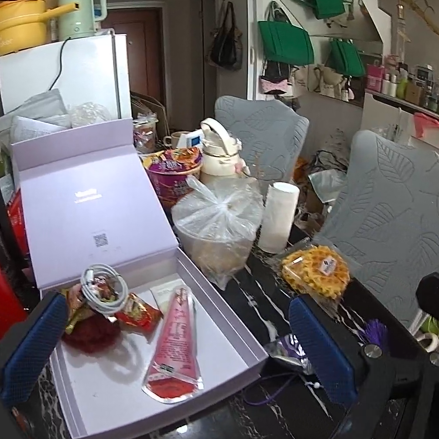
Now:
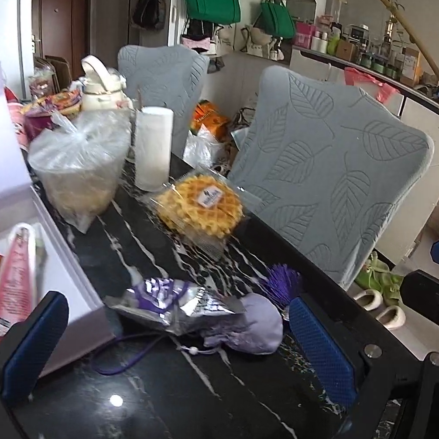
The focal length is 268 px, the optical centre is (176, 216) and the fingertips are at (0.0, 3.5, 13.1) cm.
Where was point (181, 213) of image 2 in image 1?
[307, 279]
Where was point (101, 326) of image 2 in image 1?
[256, 369]
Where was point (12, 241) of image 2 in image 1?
[170, 299]
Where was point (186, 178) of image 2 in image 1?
[308, 247]
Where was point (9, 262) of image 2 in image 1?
[171, 317]
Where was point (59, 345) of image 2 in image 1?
[227, 385]
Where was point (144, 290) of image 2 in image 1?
[289, 342]
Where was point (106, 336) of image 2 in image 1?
[255, 377]
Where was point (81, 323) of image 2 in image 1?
[251, 369]
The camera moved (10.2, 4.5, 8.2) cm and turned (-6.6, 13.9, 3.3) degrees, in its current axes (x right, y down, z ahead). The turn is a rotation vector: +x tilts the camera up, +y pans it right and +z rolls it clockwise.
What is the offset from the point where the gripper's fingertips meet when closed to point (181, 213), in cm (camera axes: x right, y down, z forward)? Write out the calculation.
Same point in image 1: (307, 279)
Lens distortion: too large to triangulate
Depth by eye ~ 32.6 cm
Right of the camera = (x - centre x) * depth / focal length = (181 - 176) * 32.6 / 268 = 0.6 cm
Down from the camera = (y - centre y) * depth / focal length = (213 - 216) * 32.6 / 268 = -0.4 cm
Offset = (right, down, depth) - fingertips = (0.6, -0.4, 32.6) - (0.0, 3.5, 13.1) = (0.6, -3.9, 19.5) cm
Is that point where the fingertips would close? no
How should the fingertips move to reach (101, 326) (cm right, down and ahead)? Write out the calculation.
Same point in image 1: (256, 369)
Lens distortion: too large to triangulate
Depth by eye ~ 21.5 cm
Right of the camera ~ -6.6 cm
Down from the camera ~ 9.7 cm
Offset = (right, down, depth) - fingertips = (-6.6, 9.7, 21.5) - (0.0, 3.5, 13.1) = (-6.6, 6.2, 8.4) cm
Is that point where the fingertips would close? no
